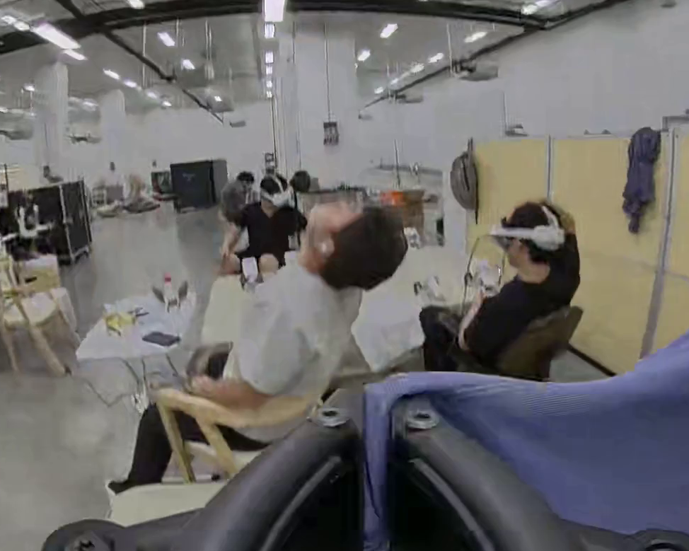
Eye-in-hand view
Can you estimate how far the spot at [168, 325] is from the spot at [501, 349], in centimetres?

approx 132.4 cm

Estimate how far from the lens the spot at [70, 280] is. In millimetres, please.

That's 4696 mm.

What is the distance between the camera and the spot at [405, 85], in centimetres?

Its depth is about 801.7 cm.

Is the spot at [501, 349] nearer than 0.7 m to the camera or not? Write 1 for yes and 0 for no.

0

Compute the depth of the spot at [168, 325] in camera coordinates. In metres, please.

Close to 1.556 m.

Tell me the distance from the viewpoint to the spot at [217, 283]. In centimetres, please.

It's roughly 283.0 cm from the lens.

